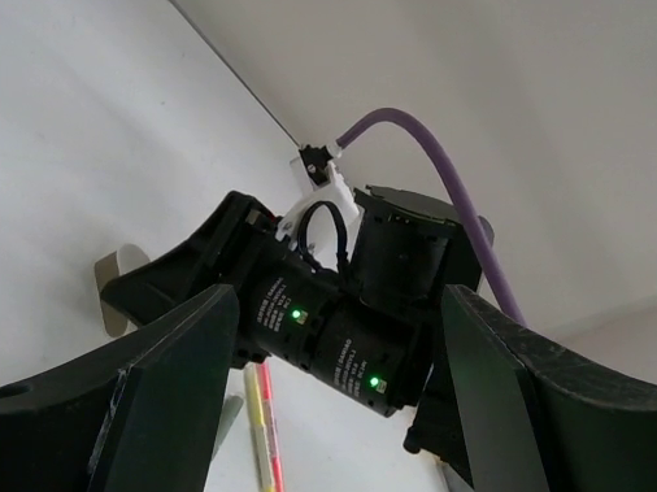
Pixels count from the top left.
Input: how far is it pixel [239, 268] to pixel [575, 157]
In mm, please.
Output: 584 mm.
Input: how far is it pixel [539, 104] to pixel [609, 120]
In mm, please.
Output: 100 mm.
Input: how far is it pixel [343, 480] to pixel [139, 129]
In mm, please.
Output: 378 mm.
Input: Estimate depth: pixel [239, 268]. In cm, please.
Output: 29.7 cm.
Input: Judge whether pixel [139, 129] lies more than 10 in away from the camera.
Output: Yes.
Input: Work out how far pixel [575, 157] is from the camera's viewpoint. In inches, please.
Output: 27.5 in.
